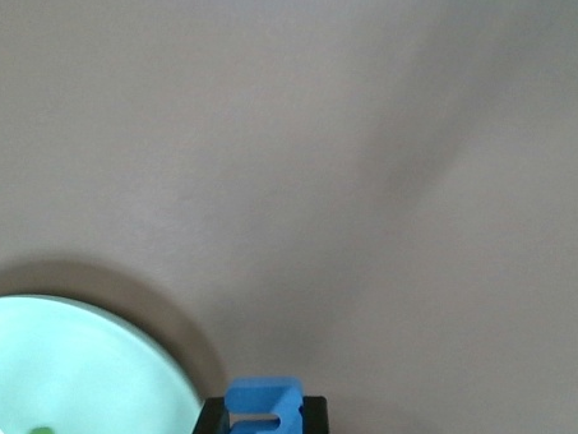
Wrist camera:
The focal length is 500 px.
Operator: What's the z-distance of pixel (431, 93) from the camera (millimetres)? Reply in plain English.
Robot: 248 millimeters from the camera.
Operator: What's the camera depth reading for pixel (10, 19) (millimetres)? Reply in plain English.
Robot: Approximately 254 millimeters.
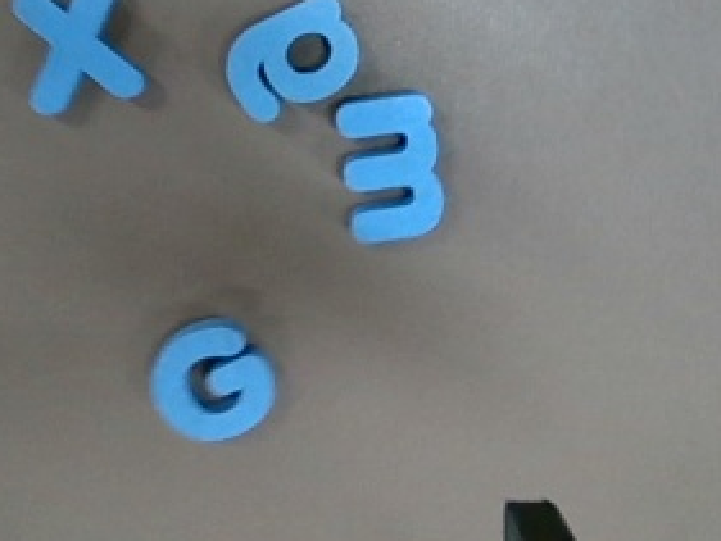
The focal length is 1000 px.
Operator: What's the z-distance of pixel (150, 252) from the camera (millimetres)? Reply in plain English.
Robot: 260 millimeters from the camera.
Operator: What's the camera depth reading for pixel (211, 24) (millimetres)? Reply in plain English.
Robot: Approximately 243 millimeters.
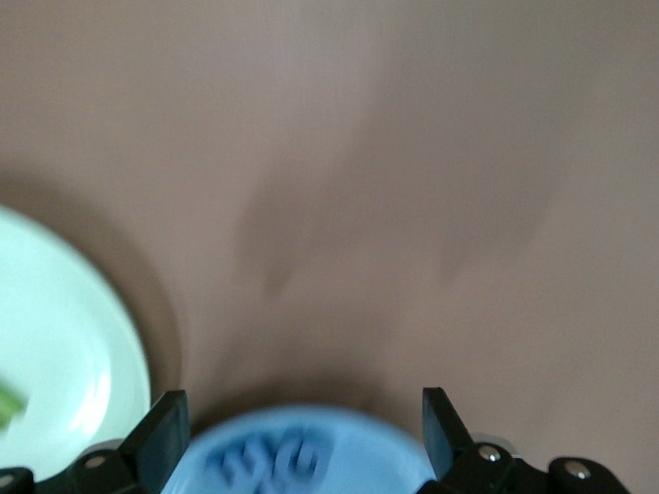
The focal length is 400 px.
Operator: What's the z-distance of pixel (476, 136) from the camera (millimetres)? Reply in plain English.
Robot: 215 millimeters from the camera.
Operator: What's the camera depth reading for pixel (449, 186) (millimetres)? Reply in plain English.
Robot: Approximately 219 millimeters.
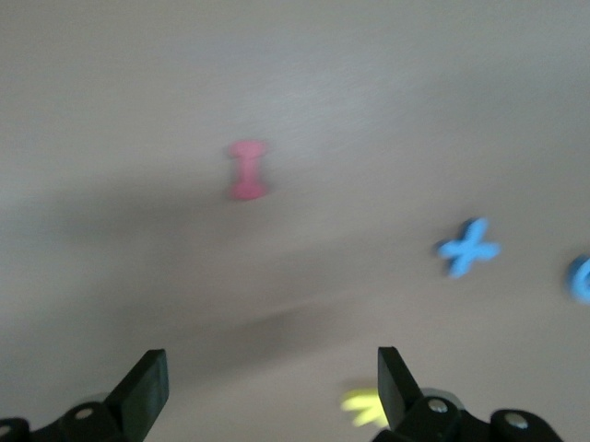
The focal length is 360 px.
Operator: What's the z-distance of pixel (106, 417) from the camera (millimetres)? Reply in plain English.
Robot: 101 millimeters from the camera.
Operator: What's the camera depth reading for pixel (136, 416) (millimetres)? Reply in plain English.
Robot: Approximately 119 millimeters.
